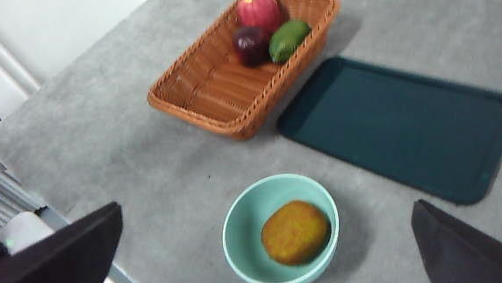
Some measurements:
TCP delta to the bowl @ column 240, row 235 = Left by 1 inch, down by 8 inches, forward by 10 inches
